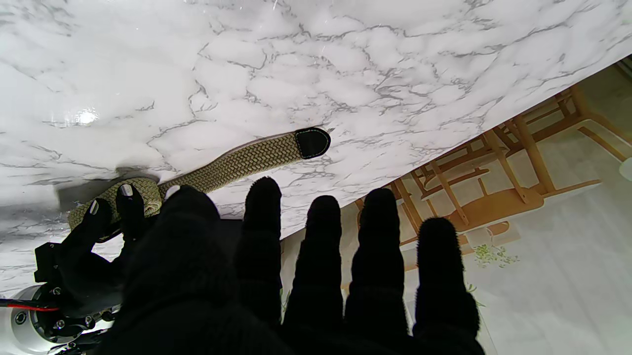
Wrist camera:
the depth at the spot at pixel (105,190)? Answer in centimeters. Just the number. 30.6
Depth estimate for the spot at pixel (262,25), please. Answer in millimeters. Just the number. 174
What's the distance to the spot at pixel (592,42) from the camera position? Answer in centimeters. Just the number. 28.4
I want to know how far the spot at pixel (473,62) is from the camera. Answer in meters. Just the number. 0.267
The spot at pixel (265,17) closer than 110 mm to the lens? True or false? False.
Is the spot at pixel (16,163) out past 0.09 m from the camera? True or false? True.
